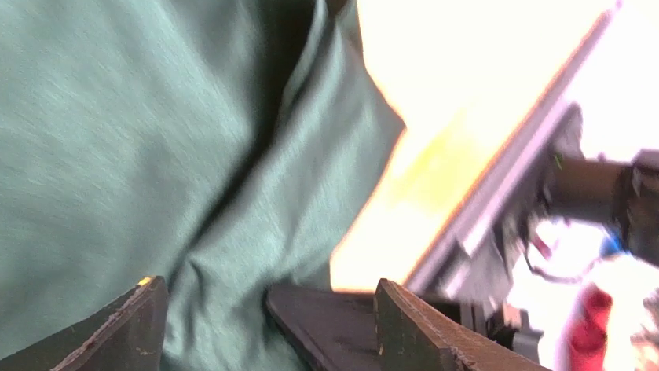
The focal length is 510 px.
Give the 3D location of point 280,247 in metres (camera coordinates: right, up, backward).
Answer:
(-0.022, -0.027, -0.222)

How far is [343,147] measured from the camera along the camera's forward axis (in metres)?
0.255

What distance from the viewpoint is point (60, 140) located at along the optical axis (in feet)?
0.487

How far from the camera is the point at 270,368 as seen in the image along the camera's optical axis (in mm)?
237

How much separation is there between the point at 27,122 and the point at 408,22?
8.30 inches

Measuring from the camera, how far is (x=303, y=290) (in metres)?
0.218

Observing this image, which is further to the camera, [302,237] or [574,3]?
[574,3]

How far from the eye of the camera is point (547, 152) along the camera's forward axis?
489mm

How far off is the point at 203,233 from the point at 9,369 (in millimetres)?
124

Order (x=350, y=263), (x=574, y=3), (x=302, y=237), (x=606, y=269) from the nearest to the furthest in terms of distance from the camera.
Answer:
(x=302, y=237) → (x=350, y=263) → (x=574, y=3) → (x=606, y=269)

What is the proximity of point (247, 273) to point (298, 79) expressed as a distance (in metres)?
0.086

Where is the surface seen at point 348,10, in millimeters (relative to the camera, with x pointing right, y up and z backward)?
(8, 78, -237)

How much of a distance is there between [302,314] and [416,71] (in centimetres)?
16.4

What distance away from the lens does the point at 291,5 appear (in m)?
0.217

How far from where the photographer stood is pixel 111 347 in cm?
9.1

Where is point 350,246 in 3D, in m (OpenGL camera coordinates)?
(0.011, -0.034, -0.281)

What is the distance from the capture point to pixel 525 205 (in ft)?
1.541

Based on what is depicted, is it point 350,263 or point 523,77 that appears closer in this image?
point 350,263

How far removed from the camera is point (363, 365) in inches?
7.66

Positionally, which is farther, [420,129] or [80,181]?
[420,129]

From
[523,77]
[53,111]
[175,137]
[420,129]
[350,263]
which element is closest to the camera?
[53,111]

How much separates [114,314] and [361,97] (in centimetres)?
18.2

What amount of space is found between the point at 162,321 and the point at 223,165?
81 millimetres
